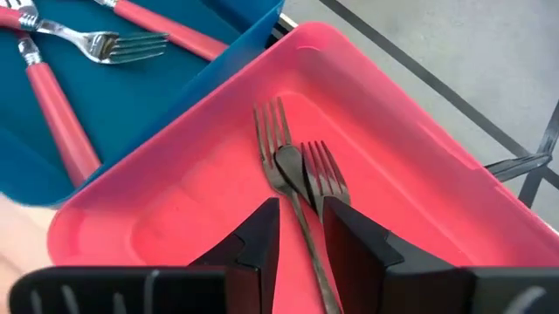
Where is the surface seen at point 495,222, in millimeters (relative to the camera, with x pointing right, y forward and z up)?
(156, 201, -45)

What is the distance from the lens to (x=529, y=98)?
1.446 metres

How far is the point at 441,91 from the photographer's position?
134.0 cm

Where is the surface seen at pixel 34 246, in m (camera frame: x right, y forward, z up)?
(-0.143, 0.165, -0.051)

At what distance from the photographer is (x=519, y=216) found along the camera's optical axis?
185 mm

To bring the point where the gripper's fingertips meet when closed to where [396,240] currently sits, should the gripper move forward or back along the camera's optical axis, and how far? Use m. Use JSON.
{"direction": "back", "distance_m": 0.038}

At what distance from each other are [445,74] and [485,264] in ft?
4.672

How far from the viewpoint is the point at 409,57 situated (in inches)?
53.61

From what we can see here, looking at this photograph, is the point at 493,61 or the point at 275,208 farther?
the point at 493,61

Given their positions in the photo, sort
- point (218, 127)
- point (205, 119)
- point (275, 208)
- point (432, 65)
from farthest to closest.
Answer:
1. point (432, 65)
2. point (218, 127)
3. point (205, 119)
4. point (275, 208)

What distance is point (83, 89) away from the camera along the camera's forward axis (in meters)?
0.196

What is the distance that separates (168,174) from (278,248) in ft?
0.396

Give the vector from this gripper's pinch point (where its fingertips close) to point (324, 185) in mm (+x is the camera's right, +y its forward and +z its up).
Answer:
(23, 92, 0)

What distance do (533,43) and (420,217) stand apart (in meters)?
2.020

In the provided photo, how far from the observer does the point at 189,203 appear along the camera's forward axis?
19.2 cm

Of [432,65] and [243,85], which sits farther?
[432,65]

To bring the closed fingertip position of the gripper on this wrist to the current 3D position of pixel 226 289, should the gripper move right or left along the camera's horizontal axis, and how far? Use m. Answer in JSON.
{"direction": "left", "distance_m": 0.017}

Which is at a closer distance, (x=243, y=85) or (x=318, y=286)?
(x=243, y=85)

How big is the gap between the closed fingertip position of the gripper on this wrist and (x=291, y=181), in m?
0.092

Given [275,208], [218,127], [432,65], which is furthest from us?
[432,65]

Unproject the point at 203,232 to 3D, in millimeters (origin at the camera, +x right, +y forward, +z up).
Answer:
(-49, 189, -49)

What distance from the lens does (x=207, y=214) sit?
19.3cm

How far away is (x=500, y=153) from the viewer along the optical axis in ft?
4.280

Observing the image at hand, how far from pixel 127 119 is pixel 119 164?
0.078 meters

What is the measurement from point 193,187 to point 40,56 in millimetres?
135

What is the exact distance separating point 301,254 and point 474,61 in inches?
66.75

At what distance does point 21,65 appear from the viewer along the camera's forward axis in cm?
19.2
